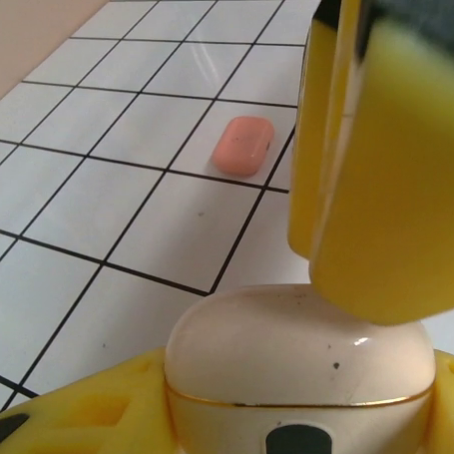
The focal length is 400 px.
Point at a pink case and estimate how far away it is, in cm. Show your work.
Position in the image: (239, 153)
Endpoints: (229, 174), (257, 117)
Size in pixels = √((257 − 229)² + (174 − 117)²) = 64 px
True size ≈ 5.6 cm
Distance from the camera = focal length × true size ÷ size in pixels = 400 × 5.6 ÷ 64 = 35.0 cm
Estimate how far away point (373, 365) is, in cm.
6.7
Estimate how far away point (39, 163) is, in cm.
40.2
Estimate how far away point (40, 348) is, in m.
0.277
